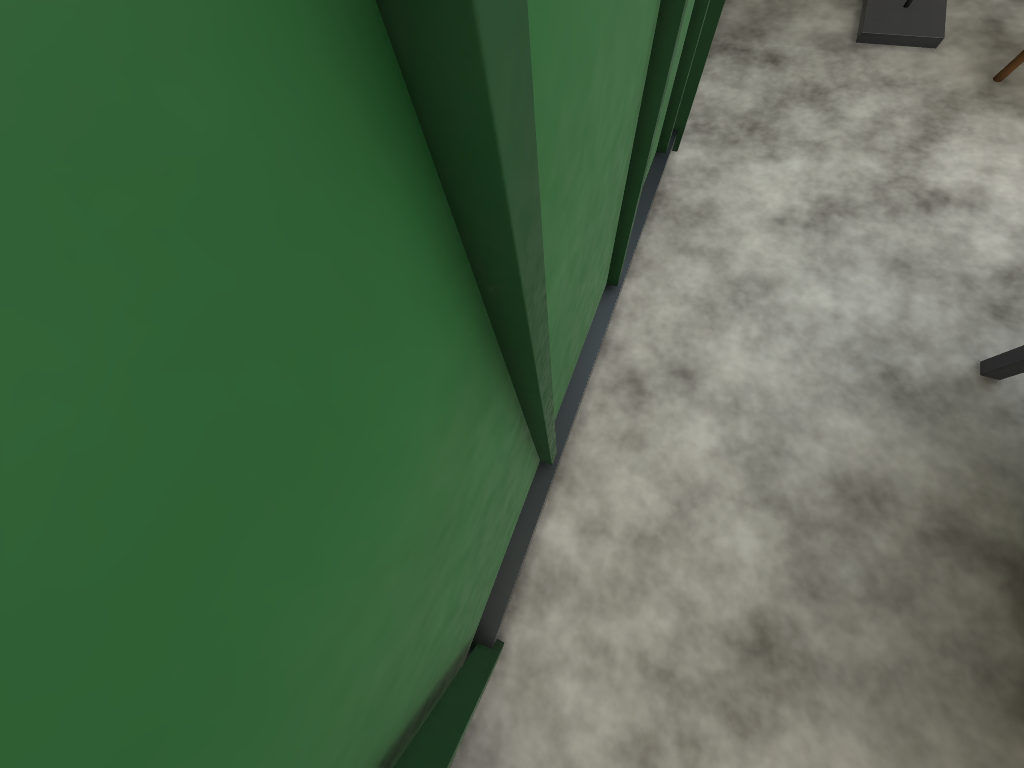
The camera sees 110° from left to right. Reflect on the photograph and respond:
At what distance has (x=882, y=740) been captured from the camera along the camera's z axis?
1.111 meters

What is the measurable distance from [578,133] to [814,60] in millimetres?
2840

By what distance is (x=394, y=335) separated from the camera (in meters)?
0.255

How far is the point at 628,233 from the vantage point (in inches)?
52.96

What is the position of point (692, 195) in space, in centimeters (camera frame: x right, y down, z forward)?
(95.8, -100.0, 192.1)

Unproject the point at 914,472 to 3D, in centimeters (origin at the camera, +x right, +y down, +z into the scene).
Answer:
(149.9, 33.0, 134.9)

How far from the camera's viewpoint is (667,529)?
1386 millimetres

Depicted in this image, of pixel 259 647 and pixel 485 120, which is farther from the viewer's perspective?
pixel 259 647

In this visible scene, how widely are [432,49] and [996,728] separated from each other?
212.3 centimetres

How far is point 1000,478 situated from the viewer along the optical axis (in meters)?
1.308

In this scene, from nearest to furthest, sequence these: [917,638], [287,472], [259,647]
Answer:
[287,472], [259,647], [917,638]

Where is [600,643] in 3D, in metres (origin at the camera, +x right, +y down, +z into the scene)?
(0.315, 0.922, 1.287)

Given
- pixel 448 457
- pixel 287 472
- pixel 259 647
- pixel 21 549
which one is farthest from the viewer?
pixel 448 457

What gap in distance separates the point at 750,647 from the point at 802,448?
74.9 centimetres

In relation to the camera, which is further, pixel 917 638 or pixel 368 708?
pixel 917 638

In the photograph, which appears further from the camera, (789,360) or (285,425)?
(789,360)

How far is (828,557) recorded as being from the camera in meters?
1.291

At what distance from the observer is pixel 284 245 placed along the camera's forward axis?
15.8 centimetres

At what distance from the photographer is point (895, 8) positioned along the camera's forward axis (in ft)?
7.051

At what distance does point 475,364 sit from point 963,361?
2.138 meters

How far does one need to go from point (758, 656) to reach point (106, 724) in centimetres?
165.5

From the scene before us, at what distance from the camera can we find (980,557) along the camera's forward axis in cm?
123.7

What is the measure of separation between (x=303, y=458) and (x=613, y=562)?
4.641ft
